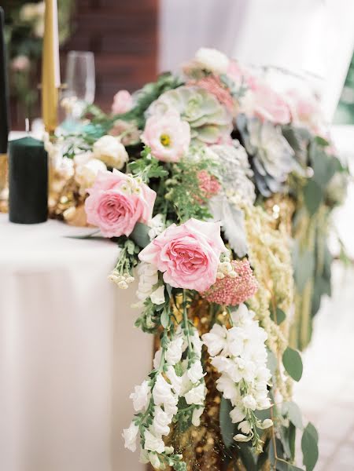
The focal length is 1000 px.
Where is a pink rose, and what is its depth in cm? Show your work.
Location: (187, 254)
Opposite edges: (142, 261), (224, 246)
Span in pixels = sqrt((224 - 142)^2 + (261 - 246)^2) = 83 px
Actual span: about 9.5 cm
Depth = focal length * actual span / span in pixels = 1000 * 9.5 / 83 = 114.5 cm
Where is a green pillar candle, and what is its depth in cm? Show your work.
Location: (27, 181)
Opposite edges: (27, 136), (28, 223)
Span in pixels = sqrt((28 - 27)^2 + (223 - 136)^2) = 87 px
Actual span: about 11.8 cm
Depth = focal length * actual span / span in pixels = 1000 * 11.8 / 87 = 135.6 cm
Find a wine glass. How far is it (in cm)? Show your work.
Location: (79, 83)
Opposite edges: (75, 121), (82, 51)
Span in pixels = sqrt((82 - 75)^2 + (121 - 51)^2) = 70 px
Actual span: about 14.3 cm
Depth = focal length * actual span / span in pixels = 1000 * 14.3 / 70 = 204.3 cm
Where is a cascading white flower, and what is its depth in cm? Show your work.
Location: (241, 370)
Opposite edges: (234, 312), (259, 448)
Span in pixels = sqrt((259 - 234)^2 + (448 - 312)^2) = 138 px
Actual span: about 16.7 cm
Depth = focal length * actual span / span in pixels = 1000 * 16.7 / 138 = 121.0 cm
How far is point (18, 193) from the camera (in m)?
1.363
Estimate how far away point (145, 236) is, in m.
1.241
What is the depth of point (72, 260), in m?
1.221
